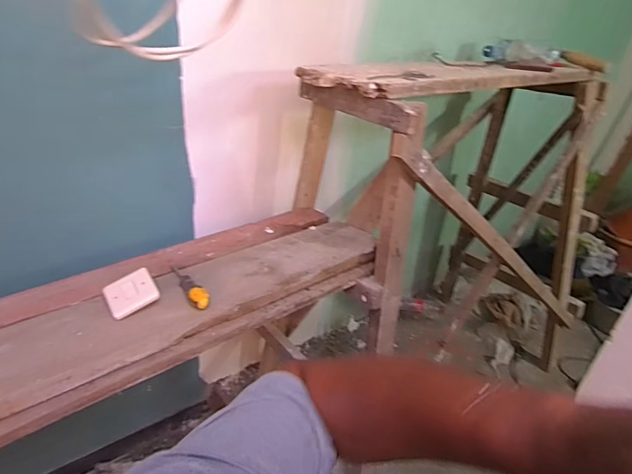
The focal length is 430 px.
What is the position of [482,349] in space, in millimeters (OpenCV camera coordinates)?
(681, 461, 1765)

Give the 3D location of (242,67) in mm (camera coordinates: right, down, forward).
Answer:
(-178, -409, 1026)

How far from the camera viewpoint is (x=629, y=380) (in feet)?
1.28

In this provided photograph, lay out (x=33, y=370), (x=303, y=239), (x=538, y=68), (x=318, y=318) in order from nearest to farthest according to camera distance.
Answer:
(x=33, y=370) < (x=303, y=239) < (x=538, y=68) < (x=318, y=318)

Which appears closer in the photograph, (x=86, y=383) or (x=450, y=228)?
(x=86, y=383)

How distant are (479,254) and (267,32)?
4.095 ft

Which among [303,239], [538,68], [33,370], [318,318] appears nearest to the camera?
[33,370]

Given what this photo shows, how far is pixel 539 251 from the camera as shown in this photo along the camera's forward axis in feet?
7.11

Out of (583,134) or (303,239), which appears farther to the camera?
(583,134)

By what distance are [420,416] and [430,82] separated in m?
0.73

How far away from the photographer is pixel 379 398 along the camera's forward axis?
337 mm

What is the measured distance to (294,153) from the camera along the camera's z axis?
1.23 meters

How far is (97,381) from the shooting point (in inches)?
25.04

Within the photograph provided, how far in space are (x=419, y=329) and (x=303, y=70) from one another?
1284 millimetres

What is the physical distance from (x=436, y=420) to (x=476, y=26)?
1.49 metres

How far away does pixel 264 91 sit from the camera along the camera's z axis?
1.09 m

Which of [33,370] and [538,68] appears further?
[538,68]

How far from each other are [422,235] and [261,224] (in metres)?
1.01

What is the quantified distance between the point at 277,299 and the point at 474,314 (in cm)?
137.7

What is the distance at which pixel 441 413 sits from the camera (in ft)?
0.96

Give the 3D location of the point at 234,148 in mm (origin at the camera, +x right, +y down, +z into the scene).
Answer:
(-217, -236, 1129)

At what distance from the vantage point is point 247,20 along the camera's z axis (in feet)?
3.23

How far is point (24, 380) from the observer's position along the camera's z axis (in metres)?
0.59
